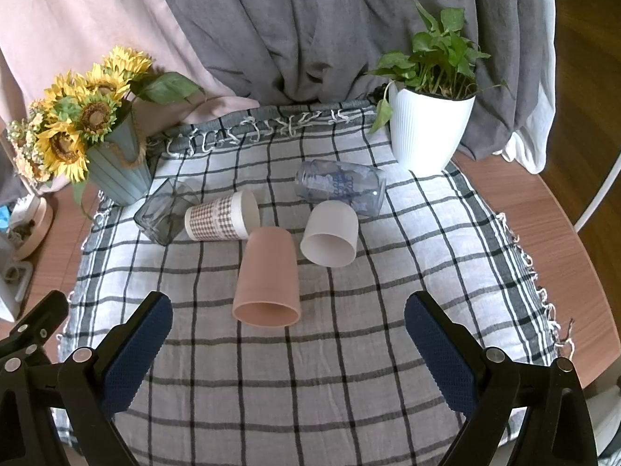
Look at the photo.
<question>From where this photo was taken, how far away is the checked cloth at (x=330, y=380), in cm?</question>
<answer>27.1 cm from the camera.</answer>
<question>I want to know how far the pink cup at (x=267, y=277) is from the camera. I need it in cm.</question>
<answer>The camera is 29.3 cm from the pink cup at (x=267, y=277).</answer>
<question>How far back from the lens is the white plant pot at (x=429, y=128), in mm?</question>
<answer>Looks like 369 mm.</answer>
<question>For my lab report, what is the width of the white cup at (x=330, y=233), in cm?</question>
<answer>6.3 cm, roughly.</answer>
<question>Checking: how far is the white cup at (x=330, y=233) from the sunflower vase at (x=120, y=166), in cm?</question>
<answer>Somewhere around 36.5 cm.</answer>
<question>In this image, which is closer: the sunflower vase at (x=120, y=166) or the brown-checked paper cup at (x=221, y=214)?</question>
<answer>Should be the brown-checked paper cup.</answer>
